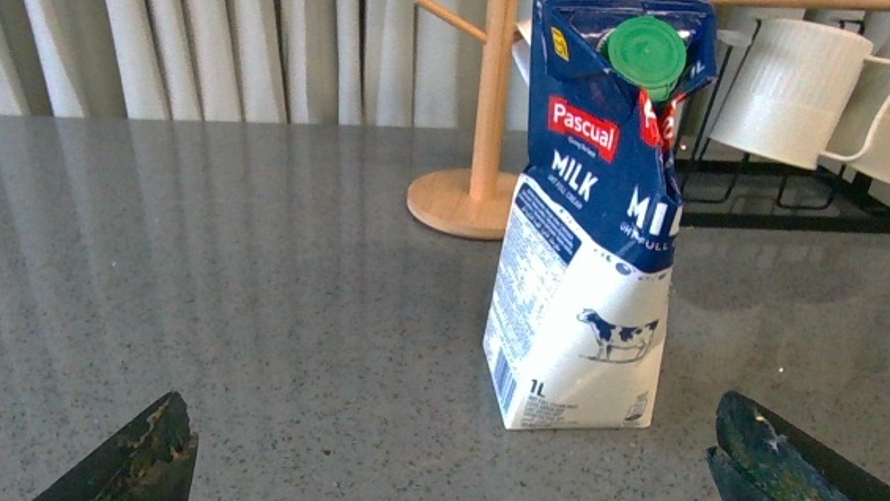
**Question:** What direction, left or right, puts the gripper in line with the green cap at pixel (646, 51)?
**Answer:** The answer is right.

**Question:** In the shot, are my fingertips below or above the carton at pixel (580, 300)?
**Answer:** The fingertips appear below the carton at pixel (580, 300) in the shot.

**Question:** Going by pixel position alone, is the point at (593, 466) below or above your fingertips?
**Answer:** In the photo, the point at (593, 466) is below the fingertips.

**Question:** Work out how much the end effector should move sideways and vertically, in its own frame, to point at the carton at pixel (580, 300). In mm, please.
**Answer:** You'd move 74 millimetres right and 75 millimetres down.

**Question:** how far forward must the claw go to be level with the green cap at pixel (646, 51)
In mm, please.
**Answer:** That'd be 169 millimetres.

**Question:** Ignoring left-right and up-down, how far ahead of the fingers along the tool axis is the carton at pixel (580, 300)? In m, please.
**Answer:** Around 0.146 metres forward.

